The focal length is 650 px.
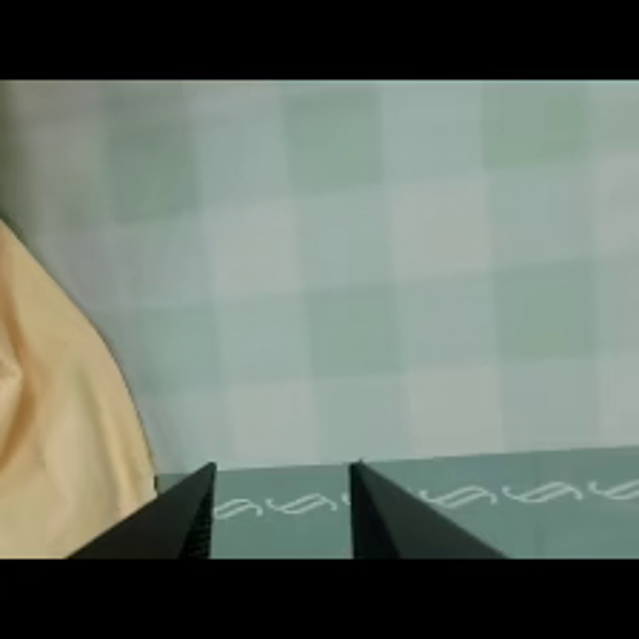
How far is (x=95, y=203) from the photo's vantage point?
30.2cm

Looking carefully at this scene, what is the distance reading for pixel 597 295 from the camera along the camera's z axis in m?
0.272

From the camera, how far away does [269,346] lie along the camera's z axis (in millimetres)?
298

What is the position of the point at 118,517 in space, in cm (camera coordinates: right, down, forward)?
(-7.9, 8.0, 32.4)

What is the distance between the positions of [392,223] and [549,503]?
0.141 meters

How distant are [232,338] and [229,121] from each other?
0.095m

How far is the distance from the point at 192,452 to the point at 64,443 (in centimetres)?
6.6

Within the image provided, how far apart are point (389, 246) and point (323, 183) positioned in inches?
1.55

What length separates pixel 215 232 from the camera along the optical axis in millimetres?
295

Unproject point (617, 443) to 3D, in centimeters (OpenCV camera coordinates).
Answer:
(14.5, 3.8, 28.0)

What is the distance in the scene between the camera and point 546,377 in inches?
11.04

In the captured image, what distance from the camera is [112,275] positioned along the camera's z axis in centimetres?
30.6

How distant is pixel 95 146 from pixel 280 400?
5.66 inches

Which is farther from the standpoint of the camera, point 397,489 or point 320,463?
point 320,463

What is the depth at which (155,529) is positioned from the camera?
0.144 meters

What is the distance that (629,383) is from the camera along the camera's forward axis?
276 millimetres

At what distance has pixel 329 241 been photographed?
287mm

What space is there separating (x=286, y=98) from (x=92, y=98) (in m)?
0.089

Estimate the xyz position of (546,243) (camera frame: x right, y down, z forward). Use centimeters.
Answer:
(11.2, -4.6, 27.2)

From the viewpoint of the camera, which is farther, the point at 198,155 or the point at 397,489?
the point at 198,155

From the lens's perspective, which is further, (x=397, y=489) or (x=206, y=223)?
(x=206, y=223)
